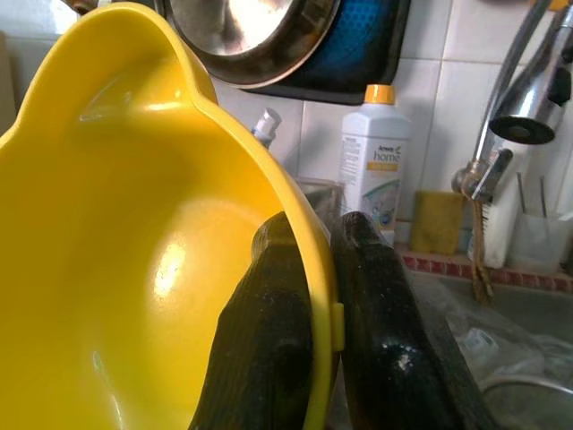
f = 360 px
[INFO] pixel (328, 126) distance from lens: 0.545 m.
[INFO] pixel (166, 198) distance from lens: 0.143 m.
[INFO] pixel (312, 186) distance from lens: 0.473 m.
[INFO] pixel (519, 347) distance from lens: 0.440 m.
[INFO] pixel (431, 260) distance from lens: 0.493 m.
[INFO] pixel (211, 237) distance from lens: 0.136 m.
